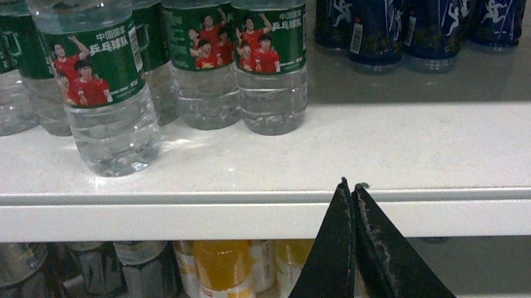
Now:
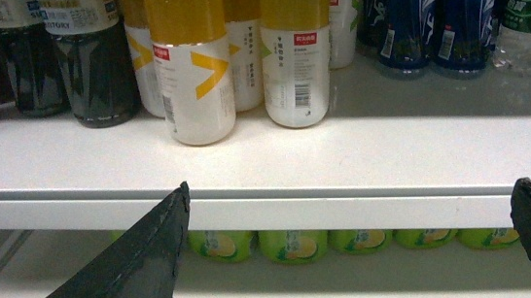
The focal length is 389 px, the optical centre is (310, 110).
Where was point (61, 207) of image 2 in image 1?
out of view
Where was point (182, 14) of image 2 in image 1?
[222, 273]
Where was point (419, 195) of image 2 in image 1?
out of view
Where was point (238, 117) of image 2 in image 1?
out of view
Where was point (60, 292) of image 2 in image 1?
on the gripper
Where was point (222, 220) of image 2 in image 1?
out of view
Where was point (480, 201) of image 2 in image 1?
out of view
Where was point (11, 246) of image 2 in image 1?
out of view
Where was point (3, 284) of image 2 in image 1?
out of view
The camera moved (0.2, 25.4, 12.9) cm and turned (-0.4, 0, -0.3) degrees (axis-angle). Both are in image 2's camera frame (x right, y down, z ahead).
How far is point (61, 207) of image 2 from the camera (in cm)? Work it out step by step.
Same point in image 1: out of view, so can't triangulate
Estimated depth ≈ 31.6 cm
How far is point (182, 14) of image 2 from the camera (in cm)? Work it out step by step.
Same point in image 1: (222, 273)
Lens distortion: small
Corrected for the turn = (222, 273) rotated by (0.4, 0, 0.3) degrees = (221, 269)
Disparity in y = 269 − 14 = 255 px
Pixels from centre = 269 − 110 = 159 px
Depth = (focal length × move down − pixels from centre × move ahead) ÷ disparity = (389 × 25.4 − 159 × 12.9) ÷ 255 = (9880.6 − 2051.1) ÷ 255 = 7829.5 ÷ 255 = 30.7 cm
